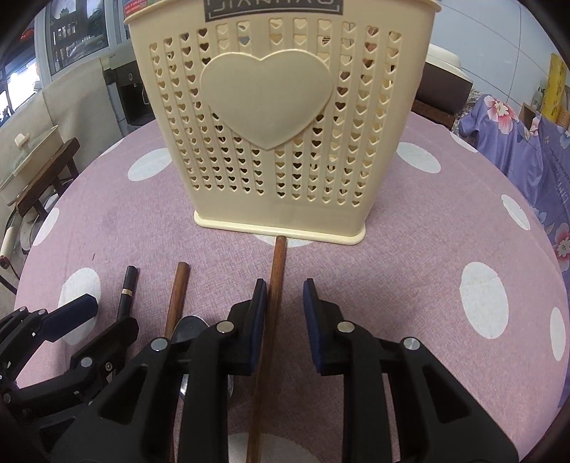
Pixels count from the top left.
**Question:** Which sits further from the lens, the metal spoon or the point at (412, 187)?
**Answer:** The point at (412, 187)

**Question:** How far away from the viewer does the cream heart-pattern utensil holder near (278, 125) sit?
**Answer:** 9.2 cm

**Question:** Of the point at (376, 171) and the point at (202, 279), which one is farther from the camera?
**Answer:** The point at (202, 279)

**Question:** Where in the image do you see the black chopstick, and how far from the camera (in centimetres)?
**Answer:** (127, 289), 12.2 cm

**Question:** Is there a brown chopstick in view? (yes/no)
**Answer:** Yes

